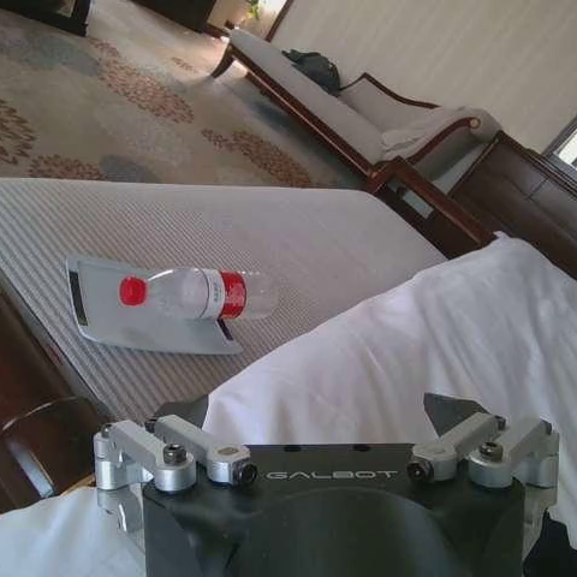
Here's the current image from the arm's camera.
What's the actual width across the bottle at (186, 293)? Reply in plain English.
The true width of the bottle at (186, 293) is 6.0 cm.
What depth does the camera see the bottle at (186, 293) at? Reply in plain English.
The bottle at (186, 293) is at a depth of 55.7 cm.
